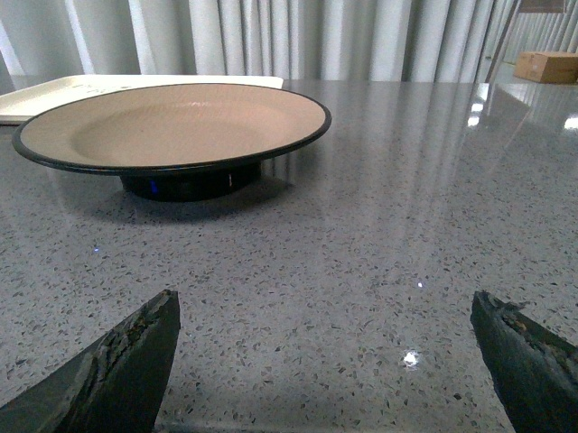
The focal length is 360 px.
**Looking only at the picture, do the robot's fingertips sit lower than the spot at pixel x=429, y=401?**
no

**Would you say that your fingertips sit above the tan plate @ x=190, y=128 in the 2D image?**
no

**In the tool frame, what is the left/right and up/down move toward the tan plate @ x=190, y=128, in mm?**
103 millimetres left / 24 millimetres down

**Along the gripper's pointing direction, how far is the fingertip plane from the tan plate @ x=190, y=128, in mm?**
261 millimetres

